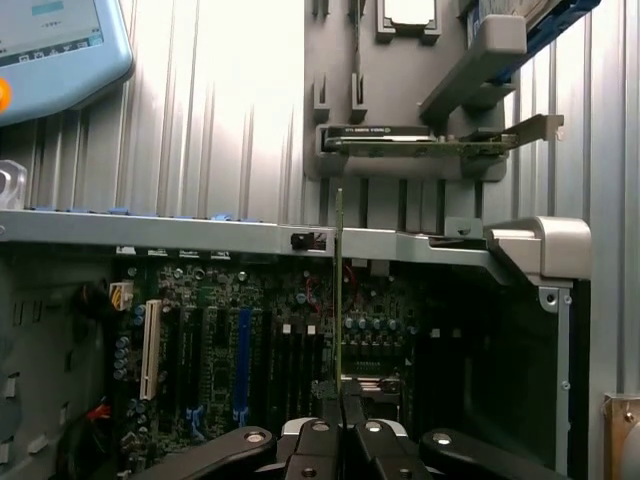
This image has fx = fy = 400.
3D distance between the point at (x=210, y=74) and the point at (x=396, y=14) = 8 in.
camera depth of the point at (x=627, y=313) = 16 in.
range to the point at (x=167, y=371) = 14 in.
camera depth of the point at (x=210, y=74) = 15 in.
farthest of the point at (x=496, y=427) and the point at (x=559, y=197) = The point at (x=559, y=197).
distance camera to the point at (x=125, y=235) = 8 in.
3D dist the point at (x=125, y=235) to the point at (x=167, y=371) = 7 in.
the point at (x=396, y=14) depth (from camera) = 15 in.
